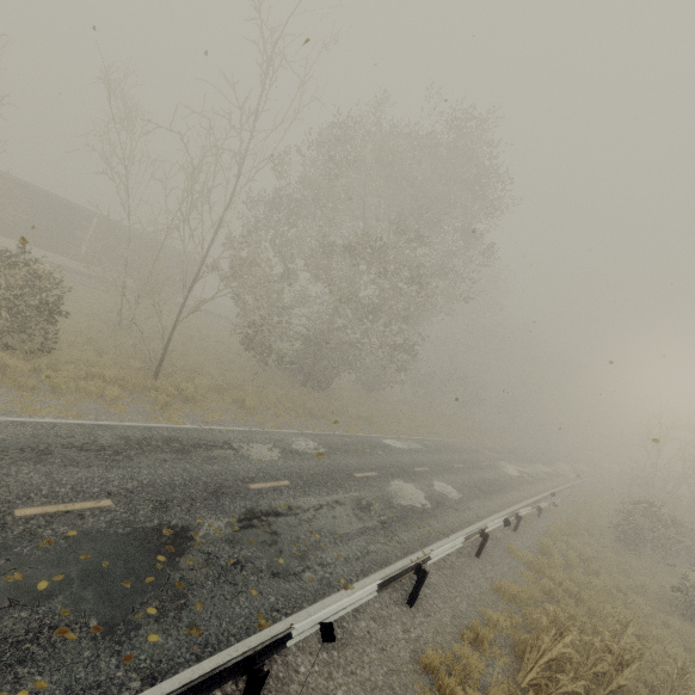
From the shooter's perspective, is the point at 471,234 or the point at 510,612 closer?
the point at 510,612

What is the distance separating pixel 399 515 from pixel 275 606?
6654 mm

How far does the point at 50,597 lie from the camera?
5.20 metres

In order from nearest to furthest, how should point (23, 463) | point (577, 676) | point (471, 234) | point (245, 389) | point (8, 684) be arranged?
point (8, 684) < point (23, 463) < point (577, 676) < point (245, 389) < point (471, 234)

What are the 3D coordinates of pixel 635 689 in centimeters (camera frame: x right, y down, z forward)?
(690, 821, 957)

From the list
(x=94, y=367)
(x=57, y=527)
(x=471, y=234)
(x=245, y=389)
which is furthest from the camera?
(x=471, y=234)

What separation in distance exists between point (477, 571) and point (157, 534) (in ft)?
31.2

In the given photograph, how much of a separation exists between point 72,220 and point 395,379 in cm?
2799

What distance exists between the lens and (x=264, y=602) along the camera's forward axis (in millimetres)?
6868

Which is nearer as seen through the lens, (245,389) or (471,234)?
(245,389)

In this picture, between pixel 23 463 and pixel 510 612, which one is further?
pixel 510 612

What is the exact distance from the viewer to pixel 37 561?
557 cm

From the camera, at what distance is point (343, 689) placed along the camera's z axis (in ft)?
20.2

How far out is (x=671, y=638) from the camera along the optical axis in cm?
1248

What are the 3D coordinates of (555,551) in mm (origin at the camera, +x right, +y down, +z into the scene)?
(8243, 8078, 15607)

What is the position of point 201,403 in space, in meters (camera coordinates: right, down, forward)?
(-5.84, 2.22, 15.07)

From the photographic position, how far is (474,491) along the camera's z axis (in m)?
19.3

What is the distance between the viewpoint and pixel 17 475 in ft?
22.9

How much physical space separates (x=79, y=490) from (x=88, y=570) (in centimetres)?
205

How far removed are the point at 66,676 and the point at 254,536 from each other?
4.13 meters

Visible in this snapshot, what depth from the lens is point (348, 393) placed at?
97.5 ft
